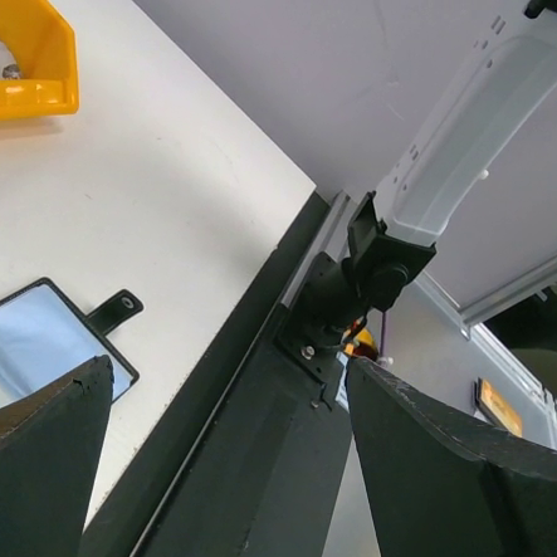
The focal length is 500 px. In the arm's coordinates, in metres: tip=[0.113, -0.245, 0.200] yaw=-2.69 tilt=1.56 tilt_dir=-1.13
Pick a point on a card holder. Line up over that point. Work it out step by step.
Card holder: pixel (1, 338)
Going straight down, the gripper lands at: (23, 516)
Error right in the picture ≈ -0.041 m
Error up in the picture ≈ 0.100 m
Picture right, in the arm's axes = (cos(yaw), sin(yaw)) = (cos(-2.69), sin(-2.69)) = (-0.900, -0.436)
Picture up, in the arm's axes = (-sin(yaw), cos(yaw)) = (0.436, -0.900)
Move = error right * picture right + error up * picture up = -0.041 * (-0.900, -0.436) + 0.100 * (0.436, -0.900) = (0.081, -0.072) m
Goal = tip + move = (0.113, -0.245) + (0.081, -0.072) = (0.194, -0.317) m
Length of the move = sqrt(0.081^2 + (-0.072)^2) = 0.108 m
Lined up to begin with (within 0.02 m)? 0.108 >= 0.02, so no
